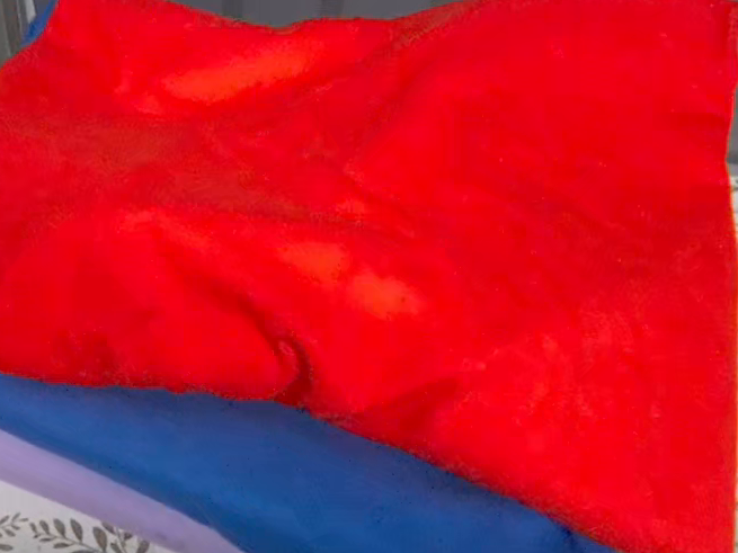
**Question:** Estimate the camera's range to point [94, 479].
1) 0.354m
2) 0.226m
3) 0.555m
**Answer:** 2)

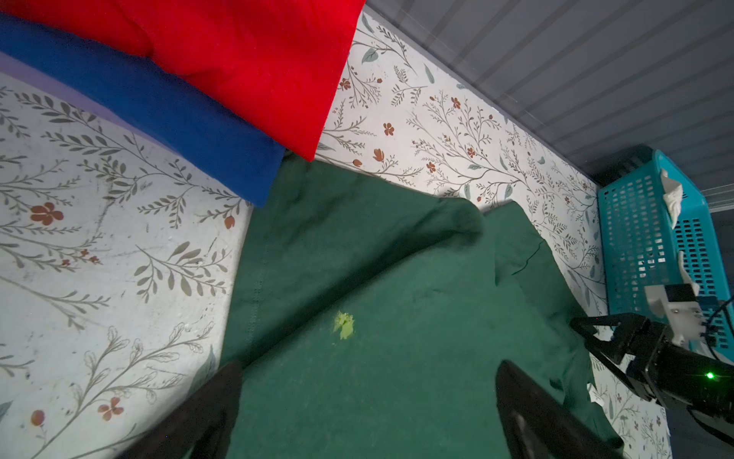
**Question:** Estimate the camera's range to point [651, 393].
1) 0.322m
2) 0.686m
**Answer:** 1)

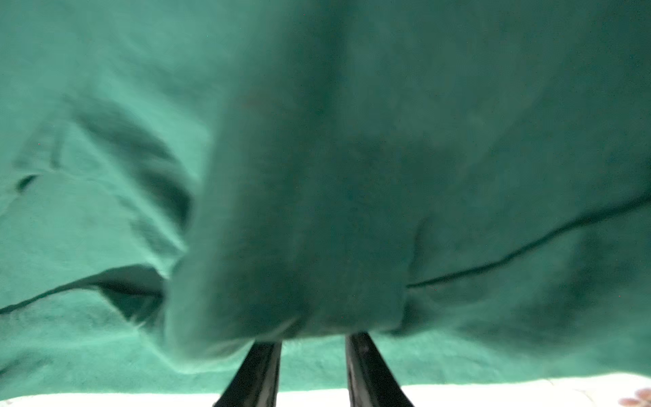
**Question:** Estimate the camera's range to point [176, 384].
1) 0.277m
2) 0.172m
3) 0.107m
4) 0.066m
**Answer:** 2)

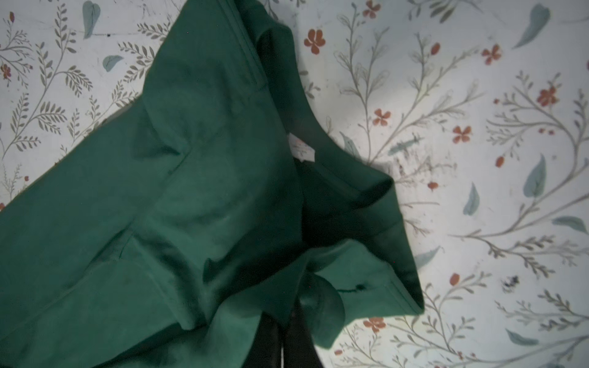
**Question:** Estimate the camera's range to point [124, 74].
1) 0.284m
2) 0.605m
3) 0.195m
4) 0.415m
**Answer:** 3)

